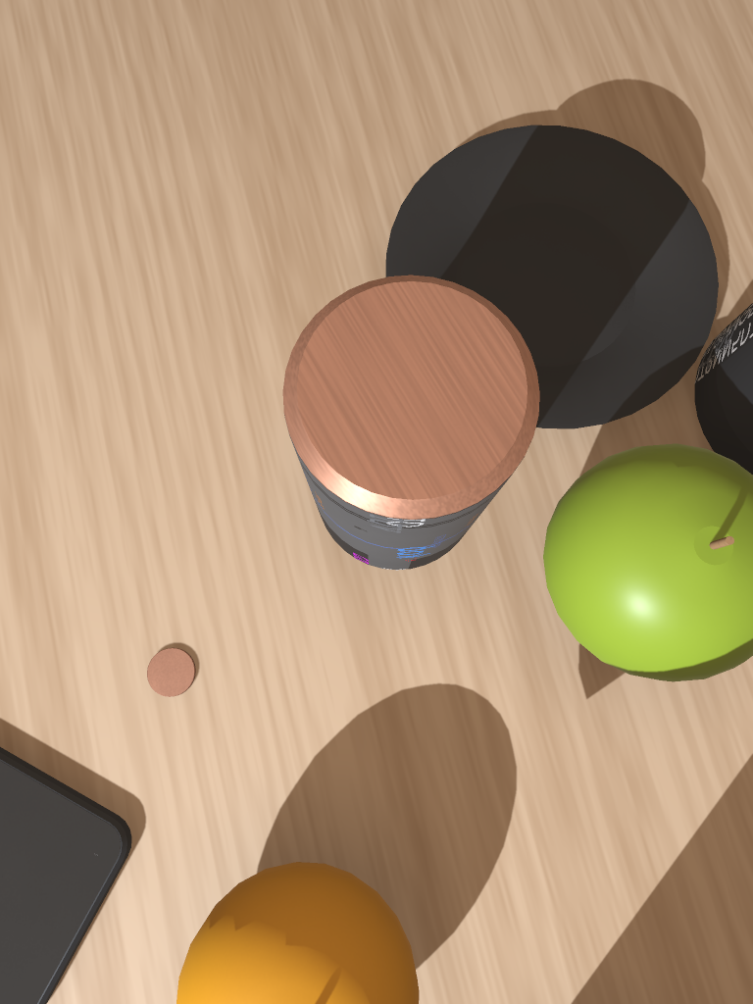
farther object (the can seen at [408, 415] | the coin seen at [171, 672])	The coin.
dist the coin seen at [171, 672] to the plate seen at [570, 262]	0.24 metres.
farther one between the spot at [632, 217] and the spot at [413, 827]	The spot at [632, 217].
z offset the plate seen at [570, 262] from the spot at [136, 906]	0.05 metres.
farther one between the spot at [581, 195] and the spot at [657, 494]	The spot at [581, 195].
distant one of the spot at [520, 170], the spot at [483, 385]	The spot at [520, 170].
